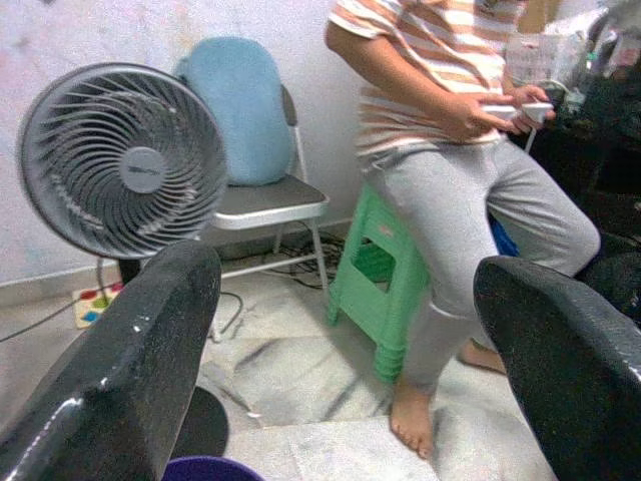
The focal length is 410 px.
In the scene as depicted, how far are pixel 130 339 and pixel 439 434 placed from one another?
1107 millimetres

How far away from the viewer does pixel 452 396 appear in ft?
3.678

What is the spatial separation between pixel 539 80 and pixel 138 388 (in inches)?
66.80

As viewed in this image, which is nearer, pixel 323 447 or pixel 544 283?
pixel 544 283

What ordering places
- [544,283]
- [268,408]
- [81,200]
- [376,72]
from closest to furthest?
1. [544,283]
2. [81,200]
3. [376,72]
4. [268,408]

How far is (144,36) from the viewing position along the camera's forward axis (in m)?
1.155

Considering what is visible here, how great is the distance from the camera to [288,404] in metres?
1.041

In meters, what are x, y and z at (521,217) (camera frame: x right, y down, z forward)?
(0.480, -0.053, 0.986)

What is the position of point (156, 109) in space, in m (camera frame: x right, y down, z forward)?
(-0.232, -0.181, 0.568)

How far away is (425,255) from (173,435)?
2.637 feet

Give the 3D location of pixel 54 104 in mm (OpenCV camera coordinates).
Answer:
(-323, -163, 491)

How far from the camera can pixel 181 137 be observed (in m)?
0.599

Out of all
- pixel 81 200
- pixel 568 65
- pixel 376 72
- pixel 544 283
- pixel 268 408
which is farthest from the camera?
pixel 568 65

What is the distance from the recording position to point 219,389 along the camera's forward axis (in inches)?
41.66

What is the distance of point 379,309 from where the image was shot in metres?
1.116

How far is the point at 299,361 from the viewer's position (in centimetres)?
117.1

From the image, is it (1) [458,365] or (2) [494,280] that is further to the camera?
(1) [458,365]

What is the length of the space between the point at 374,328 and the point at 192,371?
109.8cm

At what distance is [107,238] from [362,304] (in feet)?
2.480

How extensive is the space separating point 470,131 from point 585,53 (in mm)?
896

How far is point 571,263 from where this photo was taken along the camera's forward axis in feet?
3.278

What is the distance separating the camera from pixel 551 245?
98.7 cm

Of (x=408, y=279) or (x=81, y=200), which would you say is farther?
(x=408, y=279)
